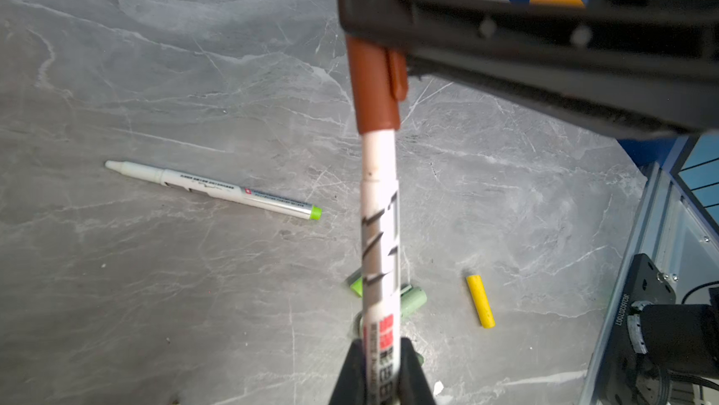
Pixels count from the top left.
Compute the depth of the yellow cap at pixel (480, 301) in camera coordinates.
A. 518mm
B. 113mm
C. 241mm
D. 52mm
C
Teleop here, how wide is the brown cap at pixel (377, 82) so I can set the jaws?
13mm
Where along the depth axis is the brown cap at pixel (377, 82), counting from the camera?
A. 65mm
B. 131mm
A
